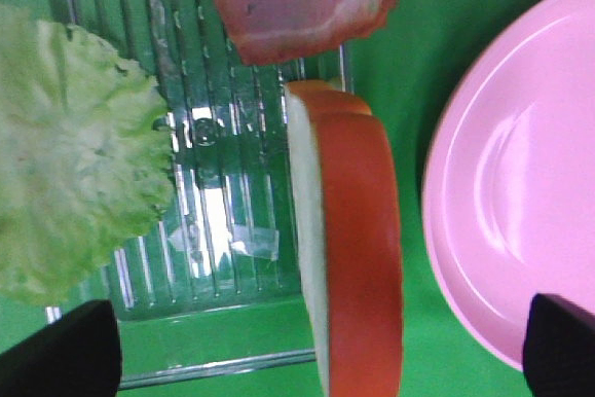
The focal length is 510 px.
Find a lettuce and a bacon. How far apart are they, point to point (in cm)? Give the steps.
Lettuce: pixel (82, 160), depth ≈ 23.1 cm
Bacon: pixel (279, 19), depth ≈ 23.0 cm
Offset in the image plane ≈ 10.9 cm
Depth offset = 23.1 - 23.0 = 0.1 cm
Total distance = √(offset in the image plane² + depth offset²) = √(10.9² + 0.1²) = 10.9 cm
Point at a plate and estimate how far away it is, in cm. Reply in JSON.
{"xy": [536, 191], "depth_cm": 26.4}
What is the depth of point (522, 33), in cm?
22.4
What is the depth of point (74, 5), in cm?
22.8
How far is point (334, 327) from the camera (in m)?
0.124
